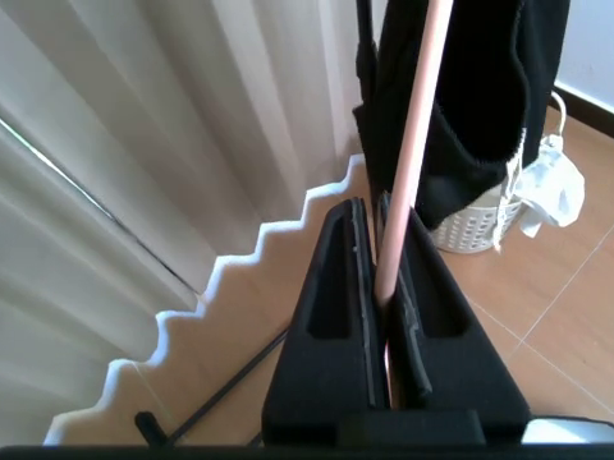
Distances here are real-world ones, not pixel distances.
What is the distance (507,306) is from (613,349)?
29.0cm

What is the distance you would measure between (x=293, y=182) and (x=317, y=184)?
0.15 m

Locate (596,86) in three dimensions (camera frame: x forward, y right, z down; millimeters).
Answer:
(1379, 1016, -506)

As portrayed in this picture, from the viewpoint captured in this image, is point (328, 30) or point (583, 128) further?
point (583, 128)

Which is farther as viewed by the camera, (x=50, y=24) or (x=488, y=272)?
(x=488, y=272)

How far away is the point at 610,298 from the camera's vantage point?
3.730ft

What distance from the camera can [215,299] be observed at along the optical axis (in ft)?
4.57

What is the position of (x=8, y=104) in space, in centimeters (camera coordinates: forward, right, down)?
(73.2, -50.0, -21.2)

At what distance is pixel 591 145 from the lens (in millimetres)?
1433

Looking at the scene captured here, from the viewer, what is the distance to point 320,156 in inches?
55.89

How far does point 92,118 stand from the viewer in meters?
0.86

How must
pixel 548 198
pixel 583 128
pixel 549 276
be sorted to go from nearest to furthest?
pixel 548 198 < pixel 549 276 < pixel 583 128

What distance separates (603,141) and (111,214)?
1.61m

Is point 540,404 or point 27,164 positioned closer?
point 27,164

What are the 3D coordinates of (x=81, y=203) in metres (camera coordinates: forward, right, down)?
(0.915, -0.477, -0.056)

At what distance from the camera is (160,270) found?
46.70 inches

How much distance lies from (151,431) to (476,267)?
3.478ft

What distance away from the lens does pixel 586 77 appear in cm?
138.9

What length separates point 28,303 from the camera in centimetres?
97.1

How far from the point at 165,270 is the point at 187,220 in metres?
0.15

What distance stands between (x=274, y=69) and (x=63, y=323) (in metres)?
0.83

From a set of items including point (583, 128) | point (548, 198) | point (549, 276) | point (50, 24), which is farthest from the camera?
point (583, 128)

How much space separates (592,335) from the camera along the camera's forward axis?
1.09m
